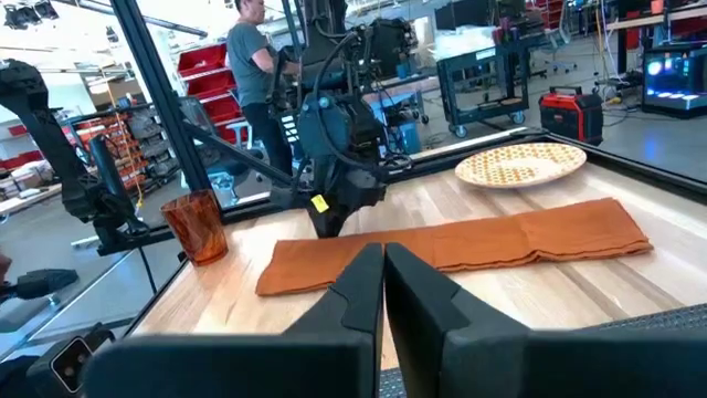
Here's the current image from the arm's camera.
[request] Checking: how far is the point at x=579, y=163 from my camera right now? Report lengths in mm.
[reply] 568 mm
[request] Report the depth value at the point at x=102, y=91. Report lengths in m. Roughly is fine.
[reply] 4.15 m
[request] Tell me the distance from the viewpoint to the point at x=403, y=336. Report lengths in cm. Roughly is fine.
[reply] 8 cm
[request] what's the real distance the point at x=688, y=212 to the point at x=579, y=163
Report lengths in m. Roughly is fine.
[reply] 0.18 m
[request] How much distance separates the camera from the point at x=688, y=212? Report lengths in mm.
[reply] 410 mm
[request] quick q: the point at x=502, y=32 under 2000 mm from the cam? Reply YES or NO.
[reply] NO
